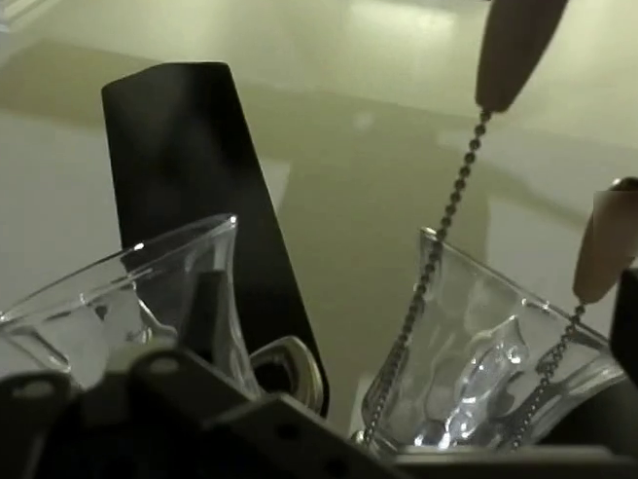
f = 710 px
Operator: Is the surface at (611,472) more distant from the camera than 0.042 m?
Robot: yes
Operator: Distance from the surface at (12,121) to the surface at (290,128), in m? Round it.
Robot: 0.5
Operator: Please tell me whether the surface at (290,128) or the surface at (525,101) is farther from the camera.
Robot: surface at (525,101)
Operator: Report the point-to-point distance between the surface at (584,157) and the surface at (94,118). (in m) Round it.
Robot: 1.0
Operator: Estimate depth: the surface at (12,121). (in m) Round it.
Robot: 1.3
